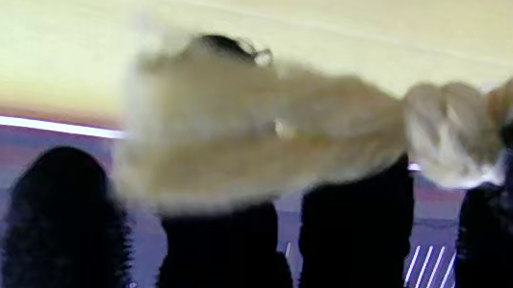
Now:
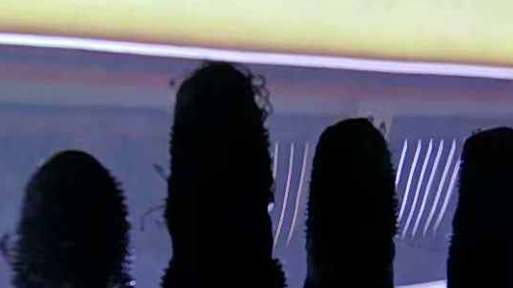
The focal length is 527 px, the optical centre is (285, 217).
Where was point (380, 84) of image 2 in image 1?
hidden
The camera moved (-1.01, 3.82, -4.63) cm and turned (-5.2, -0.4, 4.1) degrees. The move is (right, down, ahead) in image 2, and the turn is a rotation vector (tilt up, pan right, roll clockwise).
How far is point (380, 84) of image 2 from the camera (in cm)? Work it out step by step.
Match in image 1: hidden, so can't triangulate
Depth by eye ≈ 36.6 cm
